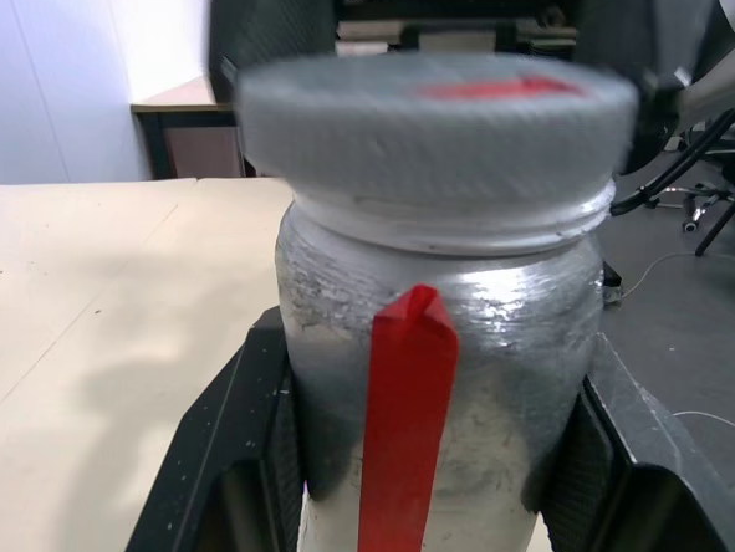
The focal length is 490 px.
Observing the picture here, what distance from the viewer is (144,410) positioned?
1.016 feet

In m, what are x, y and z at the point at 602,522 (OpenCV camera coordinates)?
(0.030, 0.031, 0.061)

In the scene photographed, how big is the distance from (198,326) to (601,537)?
370 millimetres

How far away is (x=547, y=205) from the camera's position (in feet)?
0.18

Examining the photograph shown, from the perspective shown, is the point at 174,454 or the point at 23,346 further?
the point at 23,346

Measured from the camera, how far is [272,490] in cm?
6.1

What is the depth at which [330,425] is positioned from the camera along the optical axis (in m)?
0.07

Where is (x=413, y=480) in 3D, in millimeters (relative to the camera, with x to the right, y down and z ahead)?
(6, 27, 63)

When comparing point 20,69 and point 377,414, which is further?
point 20,69

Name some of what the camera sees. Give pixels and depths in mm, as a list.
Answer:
- jar (440, 392): 57 mm

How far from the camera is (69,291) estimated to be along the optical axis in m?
0.45

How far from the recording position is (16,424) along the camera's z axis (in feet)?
0.98

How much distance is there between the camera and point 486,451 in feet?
0.20

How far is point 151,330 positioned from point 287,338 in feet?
1.18

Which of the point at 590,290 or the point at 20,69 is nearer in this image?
the point at 590,290

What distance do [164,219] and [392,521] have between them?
0.60 metres

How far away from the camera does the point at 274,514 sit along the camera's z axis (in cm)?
6.2

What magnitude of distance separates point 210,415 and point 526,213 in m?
0.05
